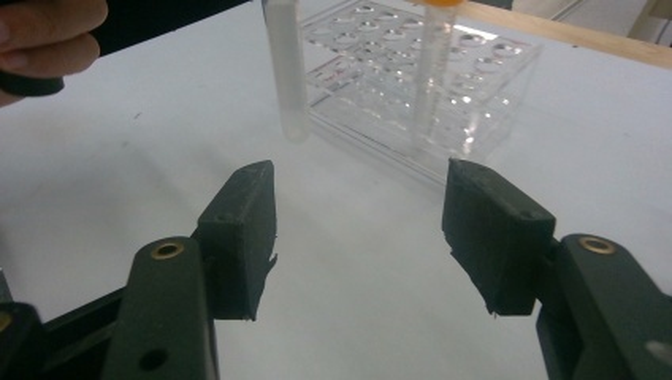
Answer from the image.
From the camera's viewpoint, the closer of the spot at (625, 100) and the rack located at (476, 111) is the rack located at (476, 111).
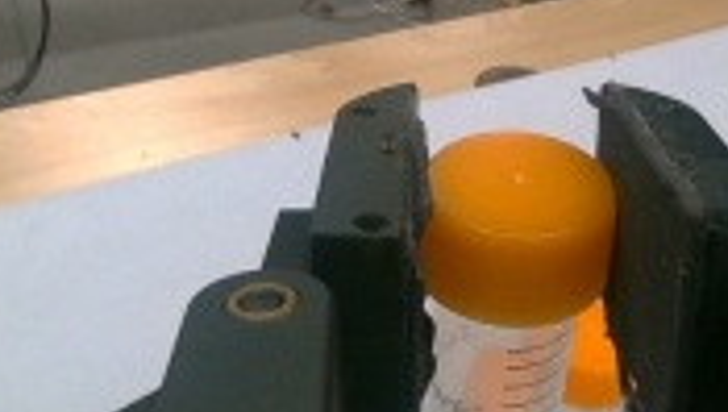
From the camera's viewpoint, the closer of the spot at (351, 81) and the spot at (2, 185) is the spot at (2, 185).
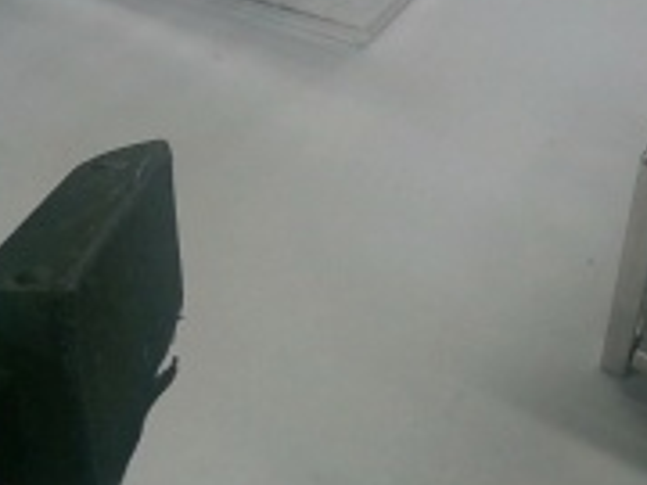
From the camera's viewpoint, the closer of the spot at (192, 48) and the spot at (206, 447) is the spot at (206, 447).
